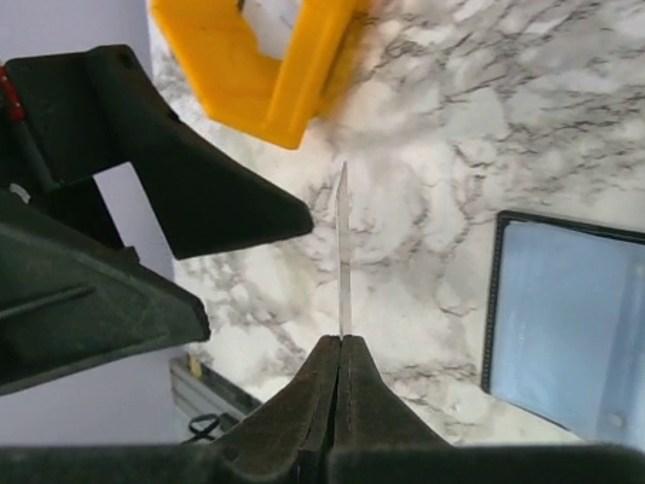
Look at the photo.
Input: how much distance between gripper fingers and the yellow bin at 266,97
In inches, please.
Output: 12.4 inches
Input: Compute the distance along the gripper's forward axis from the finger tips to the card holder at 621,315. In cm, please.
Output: 6.2 centimetres
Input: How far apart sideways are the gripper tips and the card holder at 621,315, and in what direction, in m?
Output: 0.119 metres right
